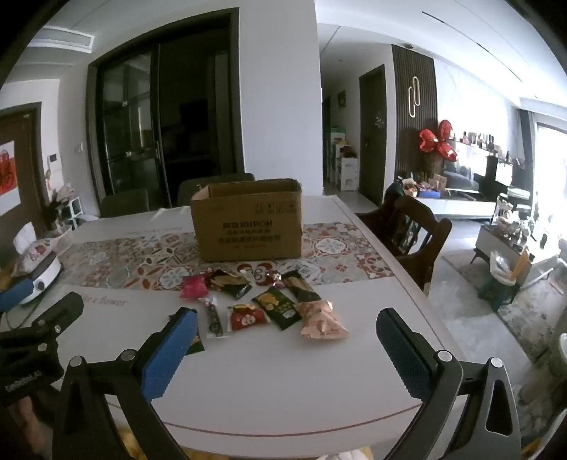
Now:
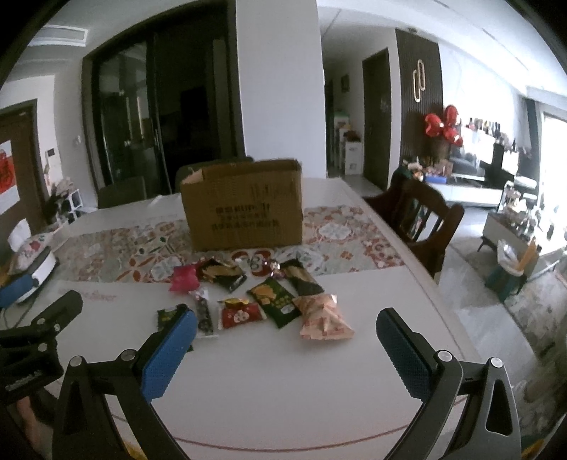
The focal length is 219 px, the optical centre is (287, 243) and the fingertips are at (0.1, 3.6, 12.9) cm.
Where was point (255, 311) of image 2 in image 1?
[260, 315]
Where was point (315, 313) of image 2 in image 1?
[314, 316]
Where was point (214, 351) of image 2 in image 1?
[222, 350]
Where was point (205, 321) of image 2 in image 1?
[215, 324]
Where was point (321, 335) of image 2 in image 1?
[320, 335]
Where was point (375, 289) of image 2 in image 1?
[367, 297]
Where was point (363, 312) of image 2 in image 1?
[356, 316]
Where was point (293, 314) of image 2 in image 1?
[294, 318]
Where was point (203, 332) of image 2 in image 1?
[213, 333]
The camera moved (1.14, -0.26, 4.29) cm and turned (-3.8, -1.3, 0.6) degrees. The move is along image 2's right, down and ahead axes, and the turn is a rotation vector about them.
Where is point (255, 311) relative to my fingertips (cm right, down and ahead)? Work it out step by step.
In image 1: (260, 315)
Lens distortion: too large to triangulate
Depth ≈ 28.2 cm
Right of the camera ≈ -4.3 cm
Down from the camera ≈ 9.1 cm
From the fingertips = (right, down, depth) - fingertips = (-4.3, 9.1, 28.2) - (0.1, 3.6, 12.9) = (-4.4, 5.5, 15.3) cm
Between the fingers? no
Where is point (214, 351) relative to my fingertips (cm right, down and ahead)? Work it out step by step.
In image 1: (222, 350)
Lens distortion: too large to triangulate
Depth ≈ 24.1 cm
Right of the camera ≈ -9.2 cm
Down from the camera ≈ 13.7 cm
From the fingertips = (right, down, depth) - fingertips = (-9.2, 13.7, 24.1) - (0.1, 3.6, 12.9) = (-9.3, 10.1, 11.2) cm
Between the fingers? no
